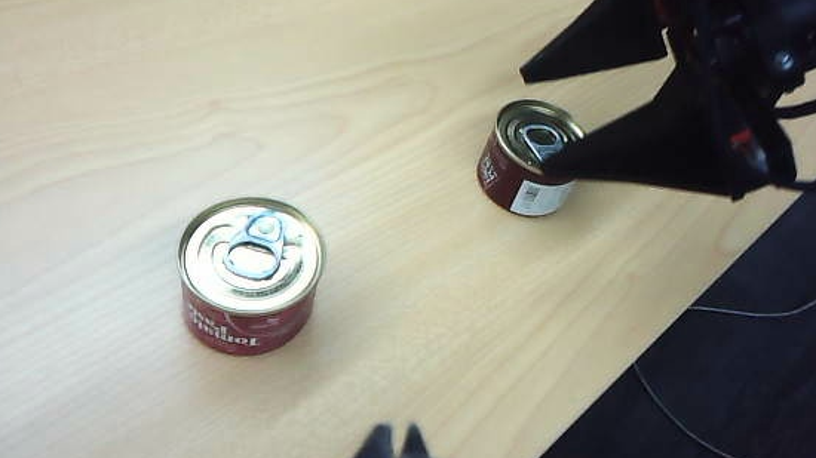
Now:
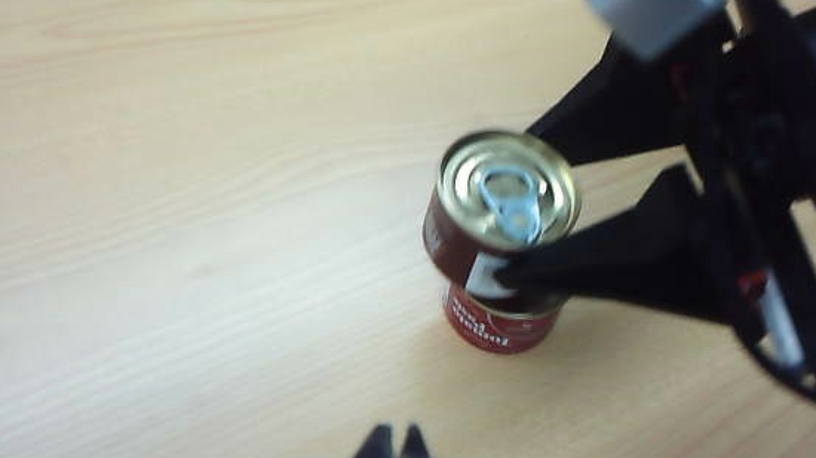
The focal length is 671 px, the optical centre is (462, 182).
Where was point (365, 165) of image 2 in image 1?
[78, 167]
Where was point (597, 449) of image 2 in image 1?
[364, 432]
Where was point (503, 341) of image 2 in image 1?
[253, 339]
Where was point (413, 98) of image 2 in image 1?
[136, 87]
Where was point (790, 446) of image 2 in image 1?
[548, 389]
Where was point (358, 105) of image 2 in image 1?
[66, 100]
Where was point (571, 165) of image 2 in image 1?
moved
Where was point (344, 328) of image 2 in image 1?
[60, 357]
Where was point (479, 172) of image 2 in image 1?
moved
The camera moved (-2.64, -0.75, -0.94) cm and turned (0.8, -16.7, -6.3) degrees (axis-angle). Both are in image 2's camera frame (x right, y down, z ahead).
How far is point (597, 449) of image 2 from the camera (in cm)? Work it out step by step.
Same point in image 1: (364, 432)
Lens distortion: small
With the camera's turn undone = (364, 432) rotated by (-0.8, 16.7, 6.3) degrees = (533, 440)
Parallax in x = 533 - 597 = -64 px
Pixels from centre = 533 - 462 = 71 px
Depth = (focal length * move right - pixels from centre * move ahead) / parallax = (671 * (-2.64) - 71 * (-0.94)) / (-64) = (-1771.44 - (-66.74)) / (-64) = -1704.7 / (-64) = 26.6 cm
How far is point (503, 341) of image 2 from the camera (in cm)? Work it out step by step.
Same point in image 1: (253, 339)
Lens distortion: small
With the camera's turn undone = (253, 339) rotated by (-0.8, 16.7, 6.3) degrees = (439, 329)
Parallax in x = 439 - 503 = -64 px
Pixels from centre = 439 - 462 = -23 px
Depth = (focal length * move right - pixels from centre * move ahead) / parallax = (671 * (-2.64) - (-23) * (-0.94)) / (-64) = (-1771.44 - 21.62) / (-64) = -1793.06 / (-64) = 28.0 cm
